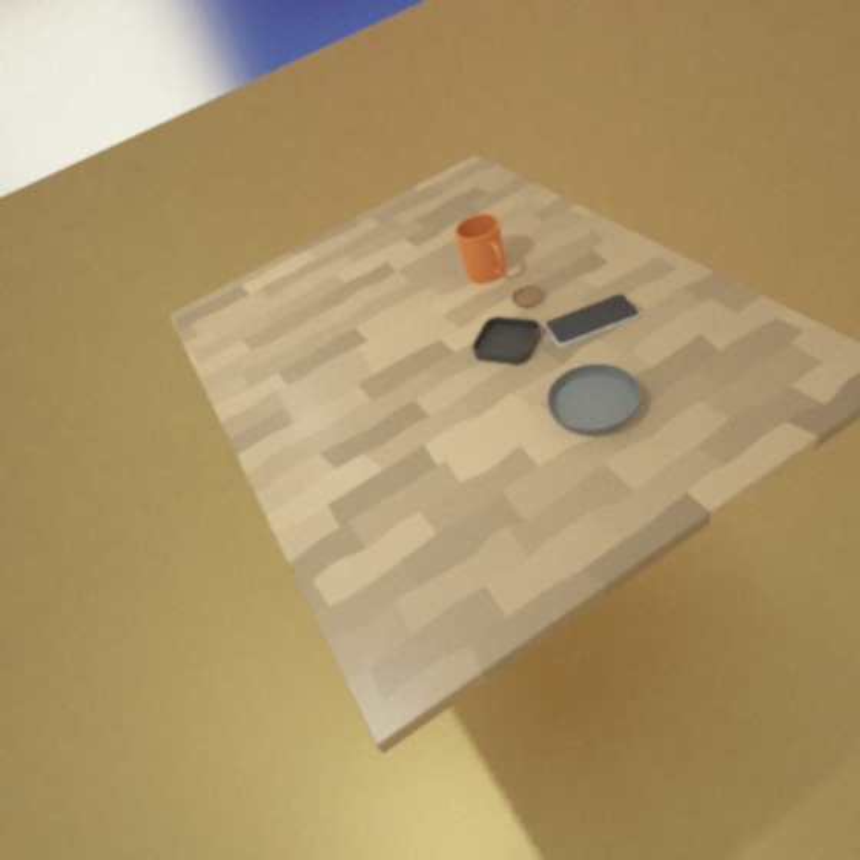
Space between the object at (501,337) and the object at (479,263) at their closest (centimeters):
11.7
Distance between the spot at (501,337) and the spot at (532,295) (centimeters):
12.3
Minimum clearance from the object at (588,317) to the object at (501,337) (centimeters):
1.0
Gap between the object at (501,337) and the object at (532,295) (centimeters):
4.6
